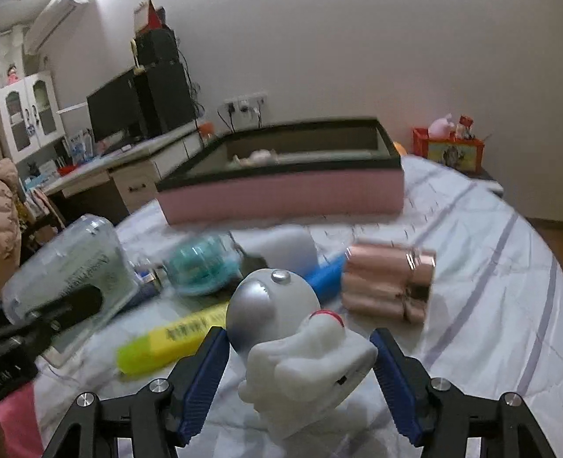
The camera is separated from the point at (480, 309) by 0.13 m.
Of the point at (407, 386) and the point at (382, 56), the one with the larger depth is the point at (382, 56).
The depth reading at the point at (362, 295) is 0.14 m.
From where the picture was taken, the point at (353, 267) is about 0.15 m away.
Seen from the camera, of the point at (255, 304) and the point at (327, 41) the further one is the point at (327, 41).
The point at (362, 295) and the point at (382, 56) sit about 1.33 m from each other.
